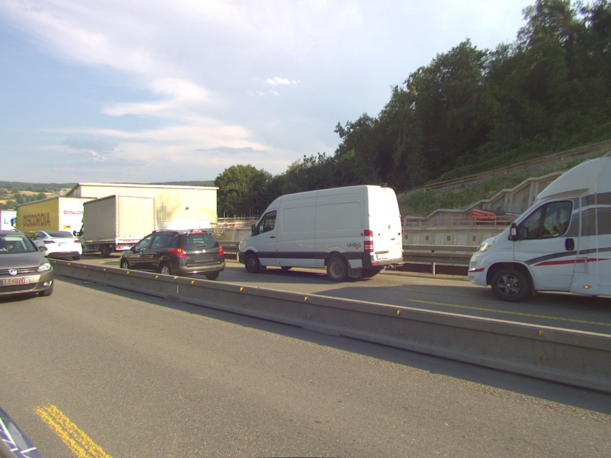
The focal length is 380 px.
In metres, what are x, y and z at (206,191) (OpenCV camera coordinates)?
(-19.43, -7.25, 74.60)

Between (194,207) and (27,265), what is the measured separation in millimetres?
65979

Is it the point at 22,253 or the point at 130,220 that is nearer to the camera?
the point at 22,253

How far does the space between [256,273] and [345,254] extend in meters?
3.81

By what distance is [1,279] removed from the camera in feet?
27.8

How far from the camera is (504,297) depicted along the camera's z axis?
776 cm

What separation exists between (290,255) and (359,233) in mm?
2618

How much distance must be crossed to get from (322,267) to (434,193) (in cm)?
5257

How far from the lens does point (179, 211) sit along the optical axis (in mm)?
70728

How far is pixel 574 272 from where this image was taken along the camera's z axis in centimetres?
703

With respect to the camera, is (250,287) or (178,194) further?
(178,194)

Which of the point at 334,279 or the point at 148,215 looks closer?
the point at 334,279

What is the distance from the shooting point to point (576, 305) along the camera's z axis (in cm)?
719

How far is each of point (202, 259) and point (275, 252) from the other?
2.81 meters

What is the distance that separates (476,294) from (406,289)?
1569 mm

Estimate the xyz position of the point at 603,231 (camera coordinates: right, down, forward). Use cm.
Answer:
(516, 5, 669)

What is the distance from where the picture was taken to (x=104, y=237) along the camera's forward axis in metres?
21.2

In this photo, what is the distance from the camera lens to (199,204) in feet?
242

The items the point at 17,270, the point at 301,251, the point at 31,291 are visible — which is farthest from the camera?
the point at 301,251

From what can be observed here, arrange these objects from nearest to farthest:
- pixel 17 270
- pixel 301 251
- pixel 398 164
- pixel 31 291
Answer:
pixel 17 270 → pixel 31 291 → pixel 301 251 → pixel 398 164

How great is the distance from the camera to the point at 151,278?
8.76 meters

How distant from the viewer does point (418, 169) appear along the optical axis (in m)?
77.7

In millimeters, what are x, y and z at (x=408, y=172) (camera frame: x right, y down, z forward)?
(21058, -11198, 78036)
